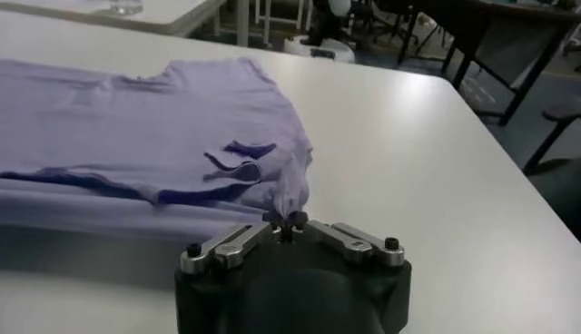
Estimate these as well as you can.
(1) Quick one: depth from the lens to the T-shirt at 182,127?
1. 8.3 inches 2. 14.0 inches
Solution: 2.
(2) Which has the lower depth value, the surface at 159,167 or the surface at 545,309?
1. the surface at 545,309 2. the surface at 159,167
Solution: 1.
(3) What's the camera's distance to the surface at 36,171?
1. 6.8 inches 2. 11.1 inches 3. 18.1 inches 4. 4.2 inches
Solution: 2.
